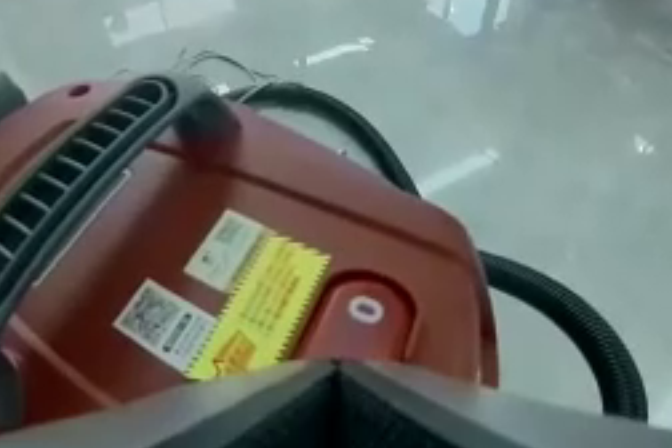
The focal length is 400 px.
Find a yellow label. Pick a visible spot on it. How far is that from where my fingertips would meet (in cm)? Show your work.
Where the fingertips would meet: pixel (363, 365), depth ~ 11.0 cm
Yellow label: pixel (268, 308), depth ~ 13.3 cm
Forward = object depth - fingertip depth = 13.3 - 11.0 = 2.3 cm
Right of the fingertips ~ -3.1 cm
Down from the fingertips ~ -1.0 cm
Distance = sqrt(forward**2 + right**2 + down**2) = sqrt(2.3**2 + (-3.1)**2 + (-1.0)**2) = 4.0 cm
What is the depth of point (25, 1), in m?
1.299
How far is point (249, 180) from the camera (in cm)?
16.5
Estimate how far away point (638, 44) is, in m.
1.055
